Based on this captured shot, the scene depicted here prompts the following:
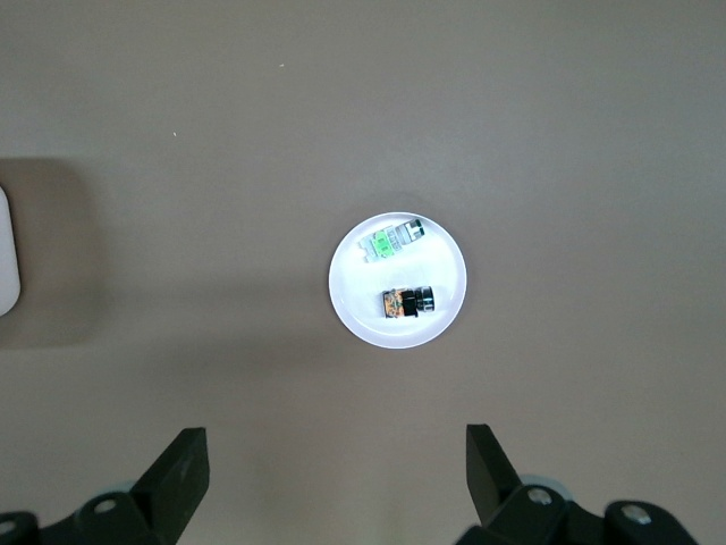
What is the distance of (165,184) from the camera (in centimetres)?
58.5

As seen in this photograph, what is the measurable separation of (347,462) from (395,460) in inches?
2.74

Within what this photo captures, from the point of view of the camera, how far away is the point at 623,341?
2.032 feet

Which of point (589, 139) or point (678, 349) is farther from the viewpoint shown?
point (678, 349)

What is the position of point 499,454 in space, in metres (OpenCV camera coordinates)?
(0.039, 0.052, 0.127)

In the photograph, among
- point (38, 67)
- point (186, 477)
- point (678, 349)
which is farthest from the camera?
point (678, 349)

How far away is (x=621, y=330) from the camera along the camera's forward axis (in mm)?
617

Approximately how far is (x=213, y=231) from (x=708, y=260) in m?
0.685

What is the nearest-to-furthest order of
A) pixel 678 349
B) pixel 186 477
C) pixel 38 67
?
pixel 186 477
pixel 38 67
pixel 678 349

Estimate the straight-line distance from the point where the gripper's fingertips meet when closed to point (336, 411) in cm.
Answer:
48.5

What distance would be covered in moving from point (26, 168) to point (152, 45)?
235 mm

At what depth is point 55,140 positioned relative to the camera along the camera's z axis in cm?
57.6

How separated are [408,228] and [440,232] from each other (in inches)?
1.83

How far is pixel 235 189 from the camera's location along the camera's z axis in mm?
587

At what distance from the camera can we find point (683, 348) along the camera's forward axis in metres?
0.621

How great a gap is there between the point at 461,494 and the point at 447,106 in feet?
1.814

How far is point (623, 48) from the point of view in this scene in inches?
22.42

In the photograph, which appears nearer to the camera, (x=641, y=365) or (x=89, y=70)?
(x=89, y=70)

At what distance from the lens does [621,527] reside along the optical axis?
0.302 feet

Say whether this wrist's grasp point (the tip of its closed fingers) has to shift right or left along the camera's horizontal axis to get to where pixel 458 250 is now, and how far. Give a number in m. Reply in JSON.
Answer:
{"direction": "right", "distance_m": 0.135}

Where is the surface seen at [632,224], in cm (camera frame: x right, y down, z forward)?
(36.7, -6.9, 59.9)

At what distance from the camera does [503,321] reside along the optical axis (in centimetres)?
61.4

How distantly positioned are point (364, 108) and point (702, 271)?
0.520 metres

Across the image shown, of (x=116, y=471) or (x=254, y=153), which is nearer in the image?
(x=254, y=153)

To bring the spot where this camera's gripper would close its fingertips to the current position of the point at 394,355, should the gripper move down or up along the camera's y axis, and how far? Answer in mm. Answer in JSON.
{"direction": "down", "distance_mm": 55}

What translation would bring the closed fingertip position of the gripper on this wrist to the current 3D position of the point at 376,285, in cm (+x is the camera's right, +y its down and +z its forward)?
(2.5, -4.4, 44.1)

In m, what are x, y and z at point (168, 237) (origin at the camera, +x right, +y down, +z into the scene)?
(-0.268, -0.050, 0.594)
